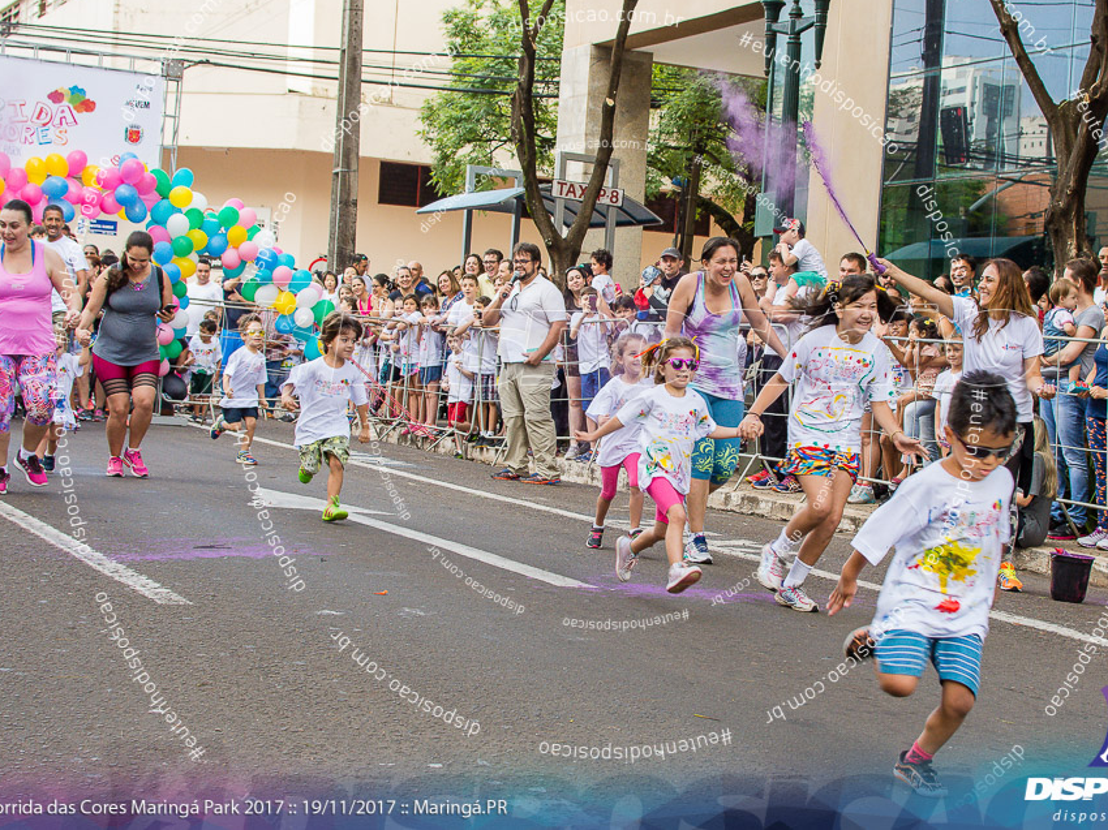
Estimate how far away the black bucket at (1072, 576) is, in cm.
789.5
